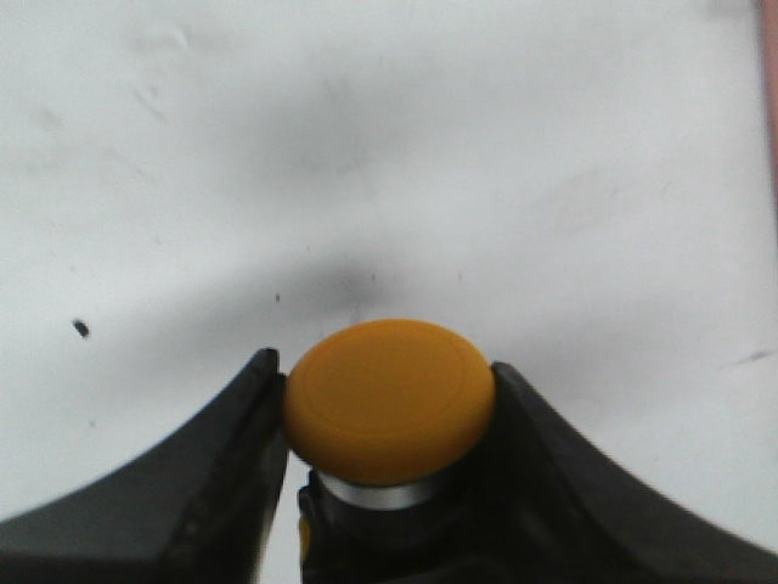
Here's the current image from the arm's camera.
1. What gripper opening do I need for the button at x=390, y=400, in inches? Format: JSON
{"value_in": 1.5}
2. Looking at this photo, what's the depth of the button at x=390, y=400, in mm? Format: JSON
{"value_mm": 105}
